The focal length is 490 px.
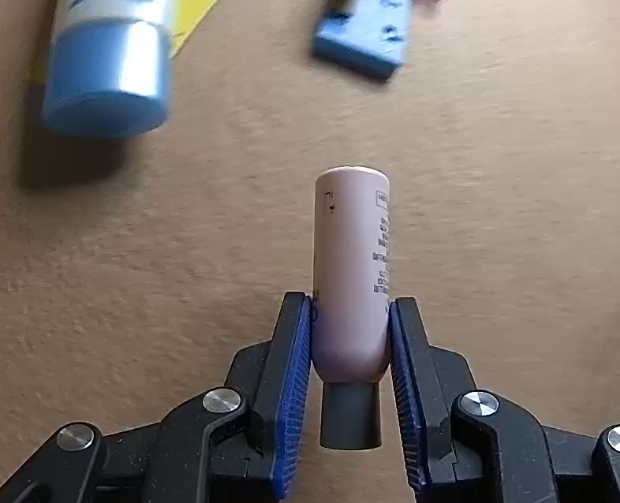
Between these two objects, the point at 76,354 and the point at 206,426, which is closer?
the point at 206,426

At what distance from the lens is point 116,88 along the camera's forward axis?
0.438 feet

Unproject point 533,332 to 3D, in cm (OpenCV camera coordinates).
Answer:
(8.7, 3.4, 17.7)

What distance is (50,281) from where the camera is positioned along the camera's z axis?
140mm

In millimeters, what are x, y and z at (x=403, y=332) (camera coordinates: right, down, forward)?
(21, 19, 109)

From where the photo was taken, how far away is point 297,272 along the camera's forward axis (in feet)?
0.530

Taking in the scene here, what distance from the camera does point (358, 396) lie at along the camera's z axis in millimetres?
112

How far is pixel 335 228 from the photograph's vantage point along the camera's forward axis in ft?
0.398

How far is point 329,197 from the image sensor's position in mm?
124

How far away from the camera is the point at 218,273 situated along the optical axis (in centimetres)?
15.5

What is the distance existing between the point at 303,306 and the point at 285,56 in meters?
0.114

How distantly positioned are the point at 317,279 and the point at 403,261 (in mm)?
59

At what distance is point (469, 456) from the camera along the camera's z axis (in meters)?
0.076

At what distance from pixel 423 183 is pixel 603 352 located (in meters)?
0.112

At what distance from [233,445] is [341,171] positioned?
0.242 ft

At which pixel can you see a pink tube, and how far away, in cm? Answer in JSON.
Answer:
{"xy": [351, 266], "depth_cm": 11.8}

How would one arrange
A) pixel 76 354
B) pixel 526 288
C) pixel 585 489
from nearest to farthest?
1. pixel 585 489
2. pixel 76 354
3. pixel 526 288
